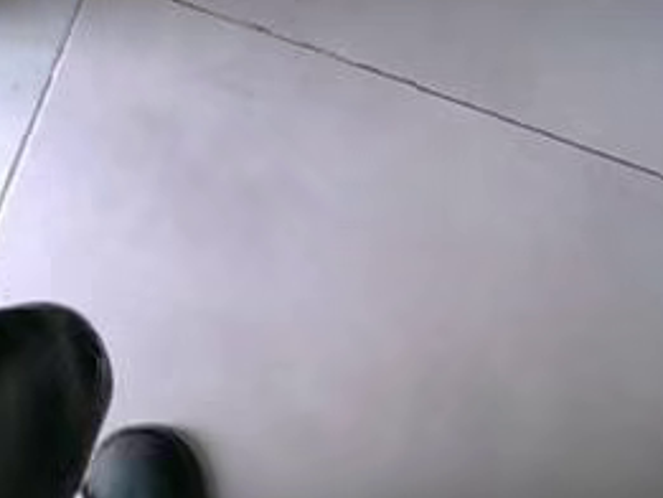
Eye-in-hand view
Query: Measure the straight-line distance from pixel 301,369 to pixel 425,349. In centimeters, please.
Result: 8.1
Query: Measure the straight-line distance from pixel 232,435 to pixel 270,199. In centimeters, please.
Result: 15.3
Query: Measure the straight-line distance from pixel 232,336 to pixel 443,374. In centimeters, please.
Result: 13.8
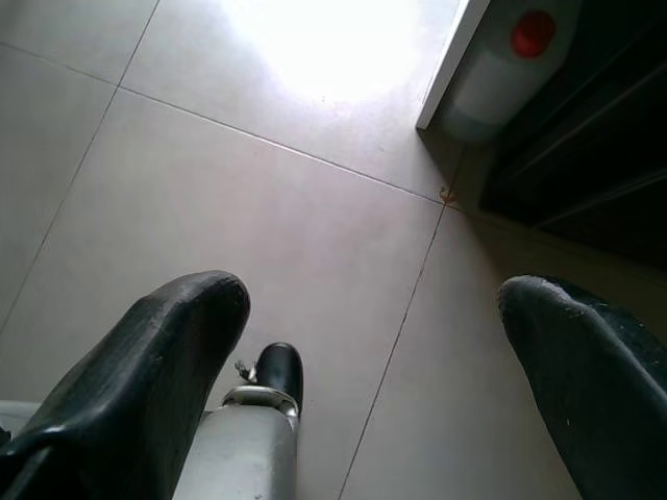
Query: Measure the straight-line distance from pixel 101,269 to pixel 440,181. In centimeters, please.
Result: 56.2
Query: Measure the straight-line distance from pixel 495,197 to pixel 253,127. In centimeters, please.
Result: 40.1
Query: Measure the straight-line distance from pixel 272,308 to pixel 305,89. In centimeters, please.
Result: 36.6
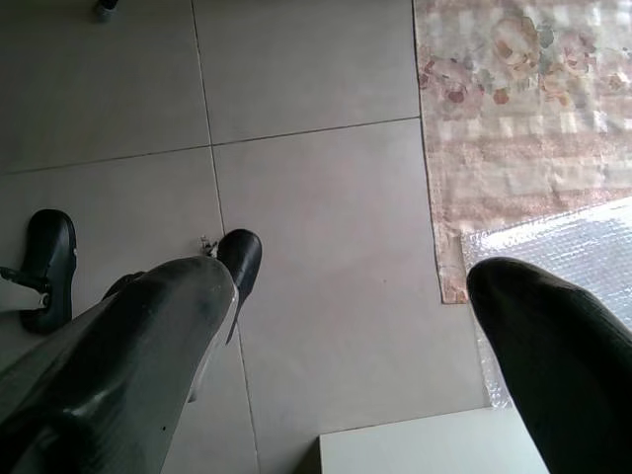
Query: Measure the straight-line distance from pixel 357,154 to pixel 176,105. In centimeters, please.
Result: 30.7
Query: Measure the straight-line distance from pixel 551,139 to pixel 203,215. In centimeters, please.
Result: 59.0
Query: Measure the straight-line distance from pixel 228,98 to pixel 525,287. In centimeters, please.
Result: 64.0
